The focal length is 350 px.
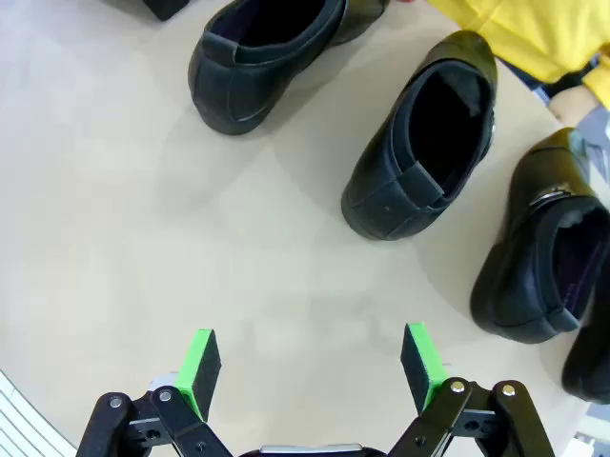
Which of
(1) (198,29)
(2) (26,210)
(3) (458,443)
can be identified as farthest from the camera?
(1) (198,29)

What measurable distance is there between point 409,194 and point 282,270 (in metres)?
0.115

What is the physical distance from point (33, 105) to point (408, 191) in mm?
347

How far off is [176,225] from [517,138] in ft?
1.160

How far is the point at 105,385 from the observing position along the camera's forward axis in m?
0.227

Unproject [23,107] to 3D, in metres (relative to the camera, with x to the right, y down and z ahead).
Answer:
(-0.281, -0.129, 0.246)

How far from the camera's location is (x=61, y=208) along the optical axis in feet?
0.791

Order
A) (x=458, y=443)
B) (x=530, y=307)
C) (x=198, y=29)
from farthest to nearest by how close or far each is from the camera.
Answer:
(x=198, y=29), (x=458, y=443), (x=530, y=307)

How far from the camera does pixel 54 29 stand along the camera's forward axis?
26.1 cm

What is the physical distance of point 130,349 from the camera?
0.235m

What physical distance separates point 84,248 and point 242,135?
0.161 meters

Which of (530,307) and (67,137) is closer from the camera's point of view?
(530,307)

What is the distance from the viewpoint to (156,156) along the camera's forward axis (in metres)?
0.260

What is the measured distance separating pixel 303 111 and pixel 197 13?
0.158 metres

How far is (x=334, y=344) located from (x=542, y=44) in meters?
0.404

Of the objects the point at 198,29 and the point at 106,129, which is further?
the point at 198,29

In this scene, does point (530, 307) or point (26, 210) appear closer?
point (530, 307)

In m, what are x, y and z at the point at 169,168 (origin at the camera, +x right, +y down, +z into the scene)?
(-0.108, -0.055, 0.260)

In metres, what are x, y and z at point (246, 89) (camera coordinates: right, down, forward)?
(-0.037, -0.095, 0.209)

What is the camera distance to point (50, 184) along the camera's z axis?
0.242m

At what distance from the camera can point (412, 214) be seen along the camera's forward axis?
20.3cm

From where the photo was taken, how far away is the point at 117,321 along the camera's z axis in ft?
0.777

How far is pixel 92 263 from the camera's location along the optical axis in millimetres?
240
